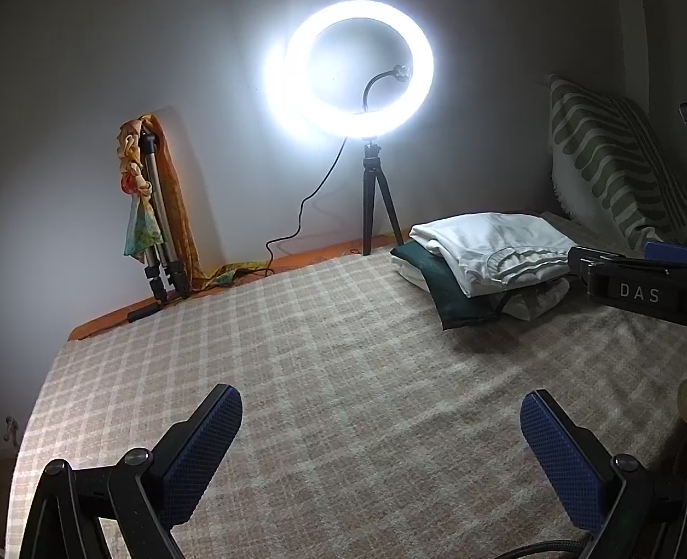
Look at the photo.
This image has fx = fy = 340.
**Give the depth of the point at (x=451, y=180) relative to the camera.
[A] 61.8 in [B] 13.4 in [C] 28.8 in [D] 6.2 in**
C

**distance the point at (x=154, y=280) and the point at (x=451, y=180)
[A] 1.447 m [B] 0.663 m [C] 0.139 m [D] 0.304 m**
B

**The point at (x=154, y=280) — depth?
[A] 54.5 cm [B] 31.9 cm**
A

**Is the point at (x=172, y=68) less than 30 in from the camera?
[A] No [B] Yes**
B

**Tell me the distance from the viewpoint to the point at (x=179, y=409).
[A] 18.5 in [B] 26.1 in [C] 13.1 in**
C

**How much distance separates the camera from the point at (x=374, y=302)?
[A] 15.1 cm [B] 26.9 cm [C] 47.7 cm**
C

